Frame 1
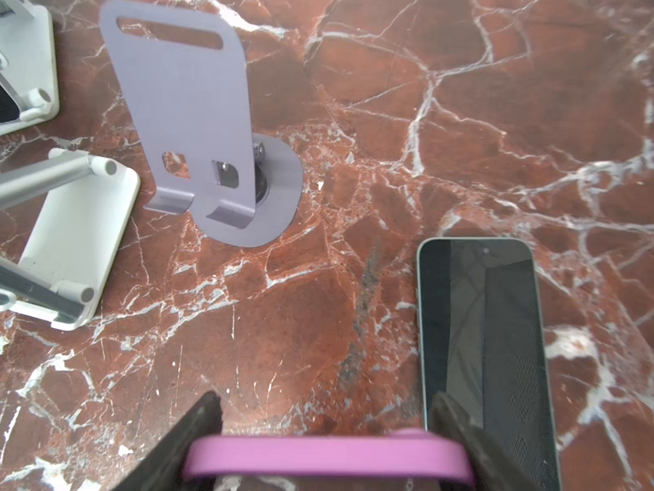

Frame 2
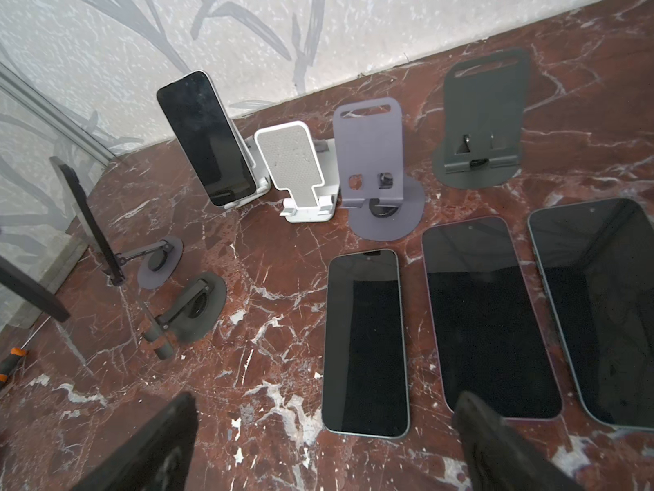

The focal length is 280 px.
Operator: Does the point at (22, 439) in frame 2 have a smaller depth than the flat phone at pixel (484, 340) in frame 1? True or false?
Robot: False
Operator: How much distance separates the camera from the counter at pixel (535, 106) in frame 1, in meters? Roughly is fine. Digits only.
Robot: 0.21
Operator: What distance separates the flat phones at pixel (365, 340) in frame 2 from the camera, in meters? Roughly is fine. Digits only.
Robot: 0.24
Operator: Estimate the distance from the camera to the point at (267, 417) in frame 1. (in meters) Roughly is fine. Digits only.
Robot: 0.17
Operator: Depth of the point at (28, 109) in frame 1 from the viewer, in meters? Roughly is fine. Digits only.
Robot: 0.21
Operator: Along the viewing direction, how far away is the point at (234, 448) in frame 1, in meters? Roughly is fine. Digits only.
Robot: 0.07
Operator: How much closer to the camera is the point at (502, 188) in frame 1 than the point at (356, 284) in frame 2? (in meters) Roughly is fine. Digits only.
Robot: 0.07
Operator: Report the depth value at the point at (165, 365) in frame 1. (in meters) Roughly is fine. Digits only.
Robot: 0.18
